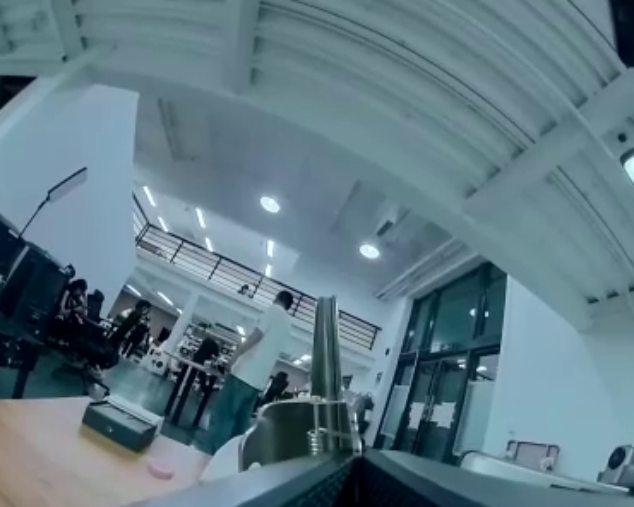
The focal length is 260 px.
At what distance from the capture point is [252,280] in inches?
282.27

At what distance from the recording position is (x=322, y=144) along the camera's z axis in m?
1.75

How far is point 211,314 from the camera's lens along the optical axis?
6674 millimetres

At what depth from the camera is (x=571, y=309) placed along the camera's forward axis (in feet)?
5.69

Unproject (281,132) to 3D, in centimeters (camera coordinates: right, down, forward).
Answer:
(-24.7, -83.4, 180.1)

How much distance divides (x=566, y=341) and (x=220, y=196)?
7774mm

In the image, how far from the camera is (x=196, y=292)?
6.31 m

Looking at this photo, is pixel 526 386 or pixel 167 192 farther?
pixel 167 192

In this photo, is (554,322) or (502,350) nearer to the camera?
(554,322)

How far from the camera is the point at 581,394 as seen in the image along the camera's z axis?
4.789 ft

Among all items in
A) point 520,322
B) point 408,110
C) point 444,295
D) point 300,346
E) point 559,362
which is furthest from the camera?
point 300,346

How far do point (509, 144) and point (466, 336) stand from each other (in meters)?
3.82

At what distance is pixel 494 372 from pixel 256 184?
647.6 centimetres

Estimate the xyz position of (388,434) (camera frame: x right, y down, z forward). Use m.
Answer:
(1.479, 3.842, 4.488)

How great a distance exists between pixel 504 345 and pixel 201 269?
7.04 m

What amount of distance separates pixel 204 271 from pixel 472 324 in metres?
6.57

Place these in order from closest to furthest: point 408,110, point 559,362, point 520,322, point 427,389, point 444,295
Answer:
point 408,110, point 559,362, point 520,322, point 427,389, point 444,295

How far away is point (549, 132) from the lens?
1.16 m

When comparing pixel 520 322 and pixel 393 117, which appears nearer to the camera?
pixel 393 117

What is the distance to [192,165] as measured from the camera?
6651 mm

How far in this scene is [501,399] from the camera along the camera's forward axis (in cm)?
231.2

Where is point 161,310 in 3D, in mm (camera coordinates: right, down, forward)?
(-4207, 1347, 6469)

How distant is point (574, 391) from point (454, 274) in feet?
12.49
